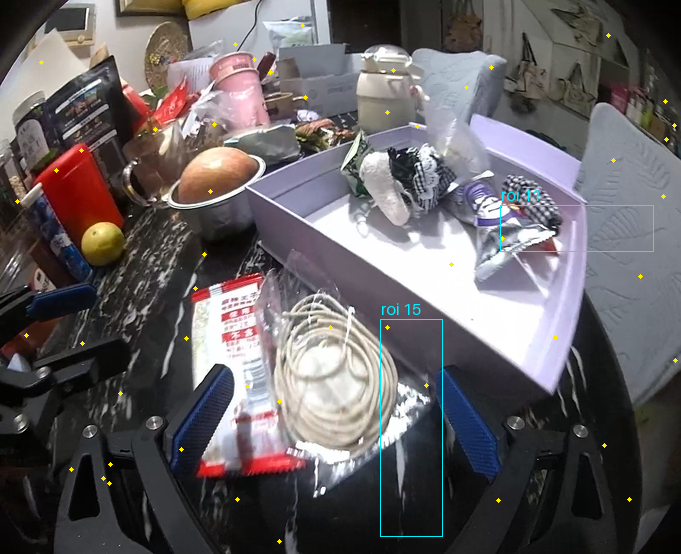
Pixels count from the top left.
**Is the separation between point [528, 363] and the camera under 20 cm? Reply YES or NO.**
YES

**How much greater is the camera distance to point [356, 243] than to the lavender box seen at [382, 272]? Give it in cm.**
About 9.6 cm

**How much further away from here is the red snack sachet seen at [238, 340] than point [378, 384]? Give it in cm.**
About 3.4 cm

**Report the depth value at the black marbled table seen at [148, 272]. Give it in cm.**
About 21.6 cm

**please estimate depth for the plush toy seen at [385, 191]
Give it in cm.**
About 18.8 cm

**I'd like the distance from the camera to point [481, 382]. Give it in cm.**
About 10.1 cm

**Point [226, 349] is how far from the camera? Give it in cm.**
About 14.9 cm

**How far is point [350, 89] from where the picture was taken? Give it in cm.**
About 48.1 cm

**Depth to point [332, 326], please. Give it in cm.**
About 13.6 cm

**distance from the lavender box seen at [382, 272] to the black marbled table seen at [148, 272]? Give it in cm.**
About 23.3 cm

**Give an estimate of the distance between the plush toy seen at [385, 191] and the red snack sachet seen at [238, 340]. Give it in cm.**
About 14.8 cm

